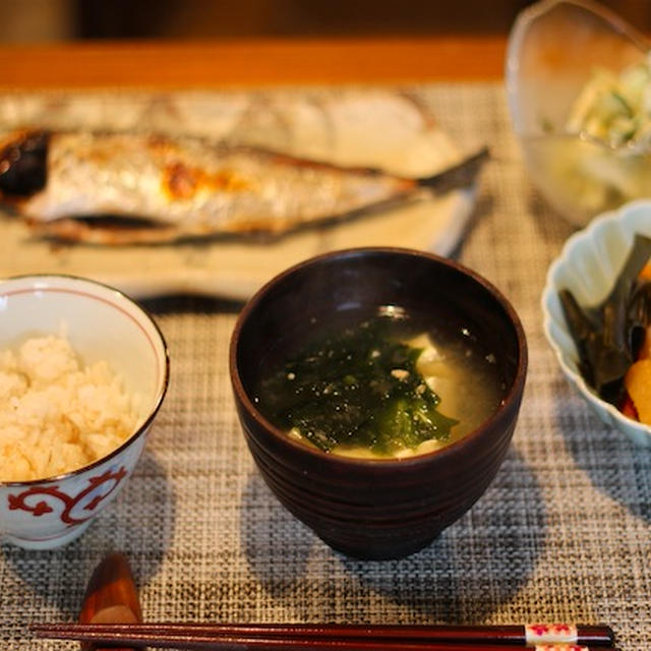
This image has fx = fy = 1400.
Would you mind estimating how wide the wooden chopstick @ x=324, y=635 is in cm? 0.8 cm
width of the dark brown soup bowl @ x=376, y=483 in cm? 11.9 cm
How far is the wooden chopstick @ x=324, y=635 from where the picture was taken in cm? 53.1 cm
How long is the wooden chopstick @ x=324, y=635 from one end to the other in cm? 22.0 cm
